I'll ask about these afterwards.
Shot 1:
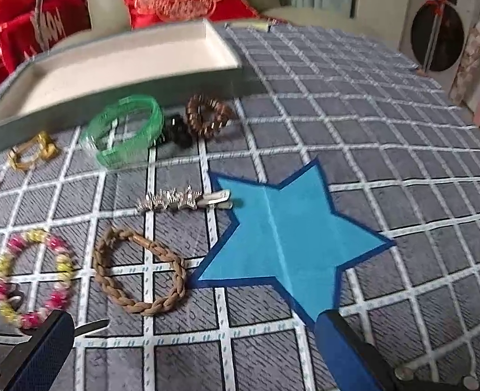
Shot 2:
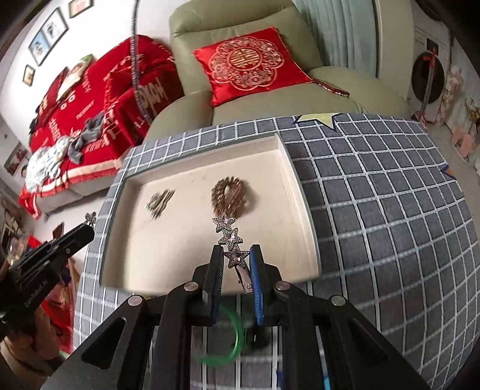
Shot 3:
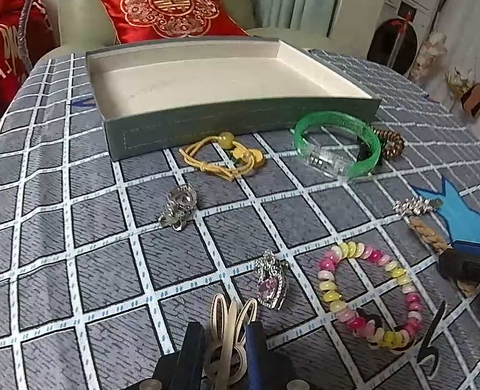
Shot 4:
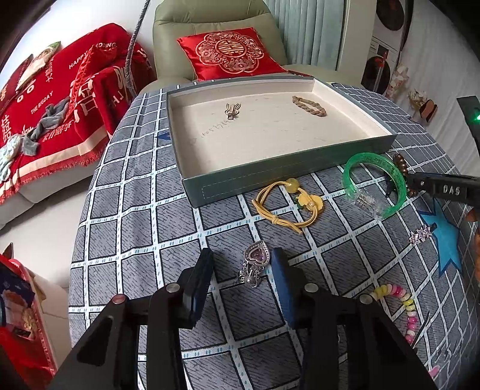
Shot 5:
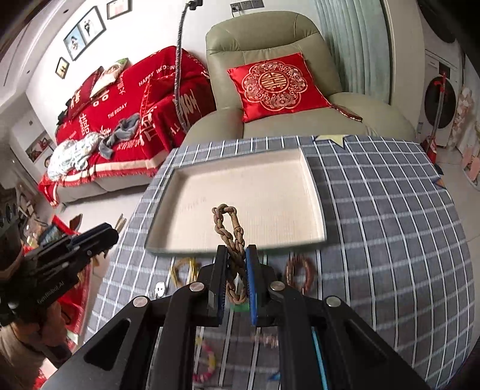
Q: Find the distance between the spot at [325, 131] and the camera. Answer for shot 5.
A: Around 0.56 m.
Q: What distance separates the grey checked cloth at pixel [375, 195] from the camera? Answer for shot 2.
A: It's 0.20 m away.
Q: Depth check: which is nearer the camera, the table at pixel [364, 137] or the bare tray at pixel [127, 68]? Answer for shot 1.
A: I'd say the table.
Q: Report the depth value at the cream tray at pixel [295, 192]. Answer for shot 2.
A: That's 0.22 m.
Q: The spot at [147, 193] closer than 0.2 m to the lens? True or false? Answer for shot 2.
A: False.
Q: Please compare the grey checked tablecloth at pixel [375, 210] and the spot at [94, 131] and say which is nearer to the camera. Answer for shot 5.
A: The closer one is the grey checked tablecloth at pixel [375, 210].
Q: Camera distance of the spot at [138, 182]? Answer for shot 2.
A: Maybe 0.33 m.
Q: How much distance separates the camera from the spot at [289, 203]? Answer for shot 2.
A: Maybe 0.23 m.
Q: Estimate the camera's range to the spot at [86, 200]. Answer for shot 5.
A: 1.76 m, roughly.
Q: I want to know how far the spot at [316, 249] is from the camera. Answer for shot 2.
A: Approximately 0.16 m.
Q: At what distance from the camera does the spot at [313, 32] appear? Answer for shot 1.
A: Around 0.46 m.
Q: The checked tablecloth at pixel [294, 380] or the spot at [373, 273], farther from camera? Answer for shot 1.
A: The spot at [373, 273] is farther.
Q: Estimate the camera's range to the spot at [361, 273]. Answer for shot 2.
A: Roughly 0.16 m from the viewpoint.
